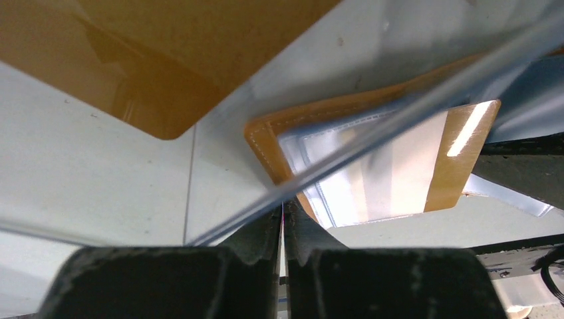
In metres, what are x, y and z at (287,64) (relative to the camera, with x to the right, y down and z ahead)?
(0.001, -0.030, 0.091)

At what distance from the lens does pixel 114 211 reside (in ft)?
0.492

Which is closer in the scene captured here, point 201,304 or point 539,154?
point 201,304

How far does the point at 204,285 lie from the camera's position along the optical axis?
0.031 meters

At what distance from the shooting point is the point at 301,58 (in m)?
0.089

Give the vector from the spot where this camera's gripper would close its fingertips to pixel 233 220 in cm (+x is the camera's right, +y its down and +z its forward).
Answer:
(-2.9, 1.7, 2.2)

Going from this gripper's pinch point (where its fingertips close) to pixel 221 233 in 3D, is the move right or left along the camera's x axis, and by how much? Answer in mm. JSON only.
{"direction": "left", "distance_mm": 39}

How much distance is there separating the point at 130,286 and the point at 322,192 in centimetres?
11.4

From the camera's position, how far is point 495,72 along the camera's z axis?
9.6 centimetres

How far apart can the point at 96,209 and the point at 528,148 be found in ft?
0.637

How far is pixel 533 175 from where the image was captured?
10.8cm

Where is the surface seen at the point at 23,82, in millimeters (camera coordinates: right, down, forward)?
(-79, -23, 86)

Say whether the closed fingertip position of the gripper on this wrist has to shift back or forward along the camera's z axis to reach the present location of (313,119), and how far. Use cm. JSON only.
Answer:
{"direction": "back", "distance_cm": 4.3}

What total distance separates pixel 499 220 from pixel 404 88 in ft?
0.612

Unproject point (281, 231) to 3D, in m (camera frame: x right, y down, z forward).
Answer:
(-0.001, 0.025, 0.099)

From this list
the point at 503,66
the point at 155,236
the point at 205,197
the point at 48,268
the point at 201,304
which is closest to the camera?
the point at 201,304

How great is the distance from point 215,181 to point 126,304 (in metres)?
0.108

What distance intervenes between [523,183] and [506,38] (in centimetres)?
5.9

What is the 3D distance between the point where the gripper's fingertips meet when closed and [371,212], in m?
0.050

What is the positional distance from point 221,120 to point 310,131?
0.034 m

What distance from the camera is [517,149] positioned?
10.8 centimetres

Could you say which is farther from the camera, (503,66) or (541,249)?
(541,249)

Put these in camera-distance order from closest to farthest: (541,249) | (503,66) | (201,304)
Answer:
(201,304), (503,66), (541,249)

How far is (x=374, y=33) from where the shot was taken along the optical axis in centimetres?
8.5

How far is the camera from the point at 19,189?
12.7 cm

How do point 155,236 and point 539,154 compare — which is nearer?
point 539,154

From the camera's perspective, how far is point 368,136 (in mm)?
112
